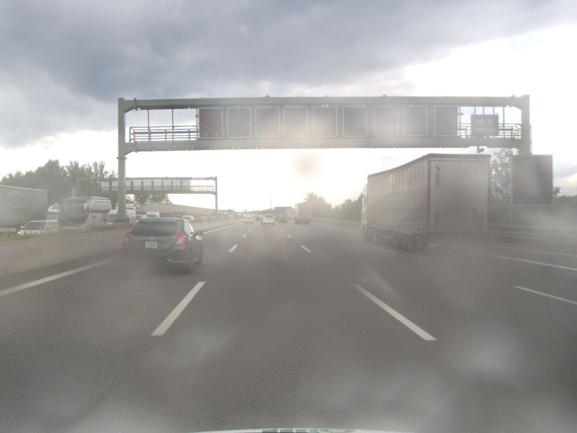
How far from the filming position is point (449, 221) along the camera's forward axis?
2260cm

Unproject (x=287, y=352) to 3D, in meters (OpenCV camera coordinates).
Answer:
(-0.02, 1.48, 6.64)

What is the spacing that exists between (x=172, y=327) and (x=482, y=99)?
3291cm

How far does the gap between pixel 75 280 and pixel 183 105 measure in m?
23.7

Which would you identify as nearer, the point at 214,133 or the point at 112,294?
the point at 112,294

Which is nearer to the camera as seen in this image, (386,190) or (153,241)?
(153,241)

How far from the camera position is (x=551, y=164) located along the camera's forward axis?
3597 centimetres

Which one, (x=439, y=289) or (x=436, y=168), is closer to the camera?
(x=439, y=289)

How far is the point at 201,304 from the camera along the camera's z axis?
1015cm

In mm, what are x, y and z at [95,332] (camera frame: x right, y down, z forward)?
(-2542, 1452, 7621)

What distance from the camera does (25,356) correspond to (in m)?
6.29

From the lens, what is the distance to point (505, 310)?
9819 mm

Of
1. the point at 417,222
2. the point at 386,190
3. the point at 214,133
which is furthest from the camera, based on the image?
the point at 214,133

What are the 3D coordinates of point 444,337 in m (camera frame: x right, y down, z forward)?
(2.02, 1.49, 7.58)

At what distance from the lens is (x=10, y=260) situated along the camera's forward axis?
14336 mm

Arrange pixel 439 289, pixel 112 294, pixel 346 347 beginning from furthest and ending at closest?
pixel 439 289 → pixel 112 294 → pixel 346 347

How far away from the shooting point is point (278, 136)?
35953 mm

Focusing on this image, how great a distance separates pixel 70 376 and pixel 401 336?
4.11 meters

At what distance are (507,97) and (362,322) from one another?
32.1 meters

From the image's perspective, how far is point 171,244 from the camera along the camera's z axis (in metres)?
13.1

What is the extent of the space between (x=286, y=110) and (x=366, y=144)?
5.34 metres

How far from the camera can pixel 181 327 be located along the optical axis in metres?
7.99

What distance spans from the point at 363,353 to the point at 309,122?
99.8 ft
